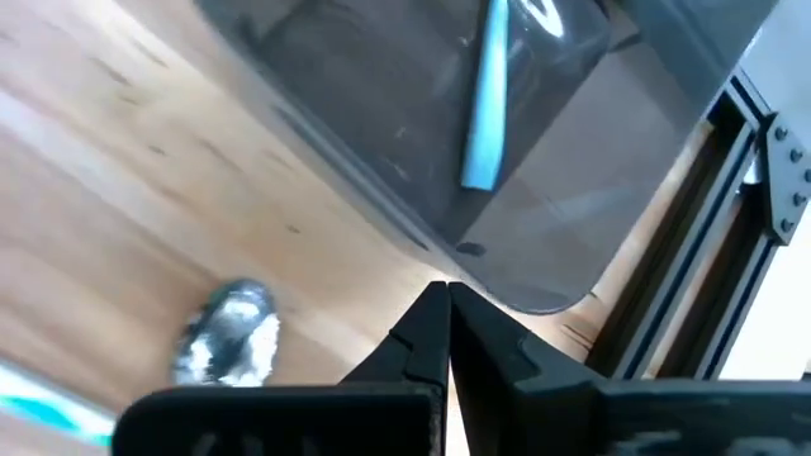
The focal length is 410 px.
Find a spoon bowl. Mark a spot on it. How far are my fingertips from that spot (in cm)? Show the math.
Where the fingertips would meet: at (452, 299), depth: about 10.9 cm
Spoon bowl: at (231, 335), depth: about 15.8 cm
Ahead = object depth - fingertip depth = 15.8 - 10.9 = 4.9 cm
Right of the fingertips: about -8.1 cm
Down from the fingertips: about 2.2 cm
Distance = sqrt(ahead^2 + right^2 + down^2) = sqrt(4.9^2 + (-8.1)^2 + 2.2^2) = 9.7 cm
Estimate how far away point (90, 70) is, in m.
0.145
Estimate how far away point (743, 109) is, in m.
0.251
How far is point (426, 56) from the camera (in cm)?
19.0
